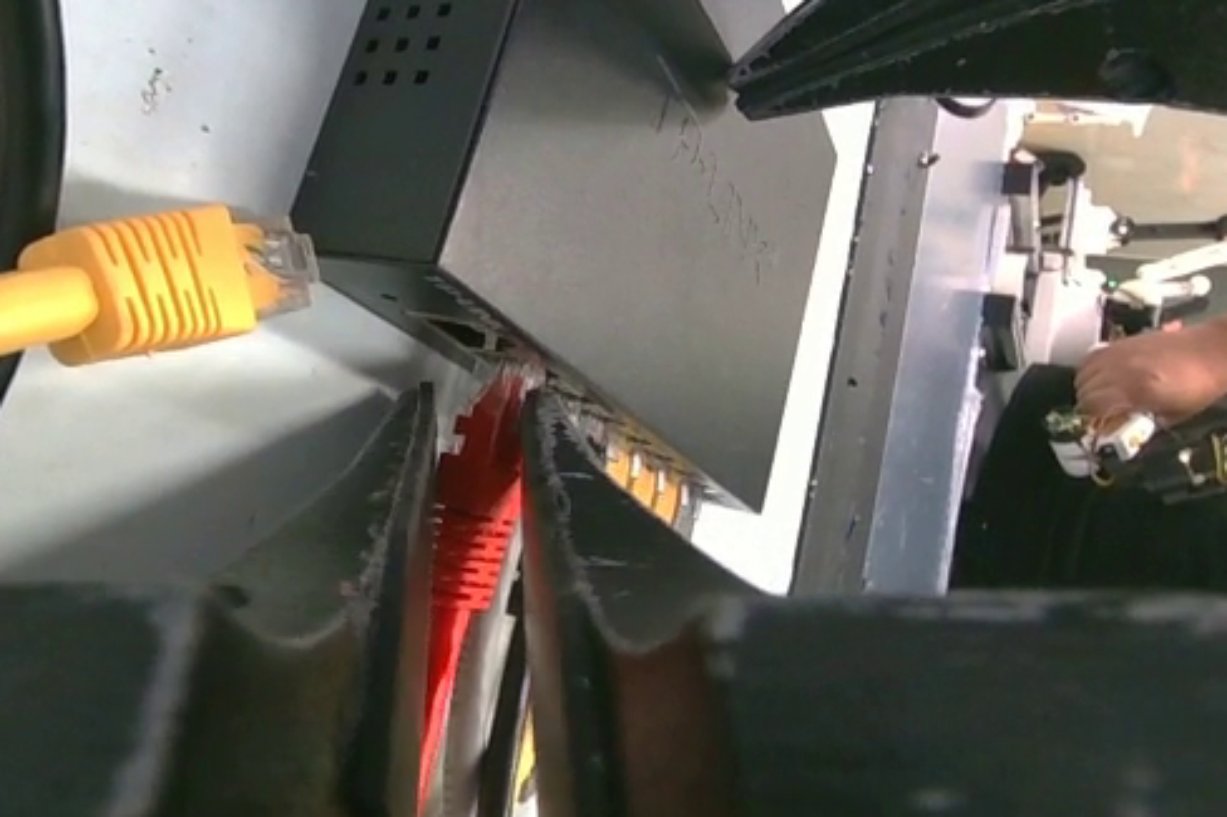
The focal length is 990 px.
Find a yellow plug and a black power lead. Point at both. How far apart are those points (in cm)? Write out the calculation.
Yellow plug: at (182, 277), depth ≈ 9.1 cm
Black power lead: at (18, 13), depth ≈ 7.9 cm
Gap in the image plane ≈ 2.3 cm
Depth gap = 9.1 − 7.9 = 1.2 cm
Distance = √(gap in the image plane² + depth gap²) = √(2.3² + 1.2²) = 2.6 cm
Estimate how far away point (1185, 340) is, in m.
0.890
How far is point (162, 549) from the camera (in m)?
0.119
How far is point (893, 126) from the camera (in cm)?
44.0
